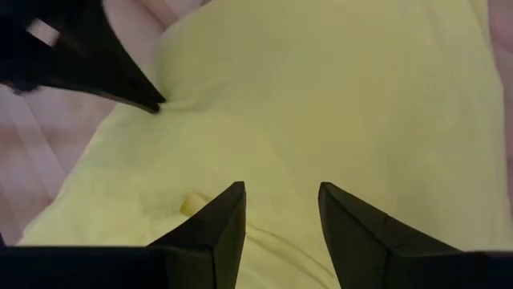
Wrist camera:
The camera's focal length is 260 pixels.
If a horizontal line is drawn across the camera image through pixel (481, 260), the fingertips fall above it.
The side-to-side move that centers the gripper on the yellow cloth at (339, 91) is 4.1 centimeters to the right.
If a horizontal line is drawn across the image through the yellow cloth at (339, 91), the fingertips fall below it.
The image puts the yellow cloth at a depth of 16.6 centimeters.
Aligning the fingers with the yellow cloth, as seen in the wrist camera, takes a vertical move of 2.9 centimeters up.
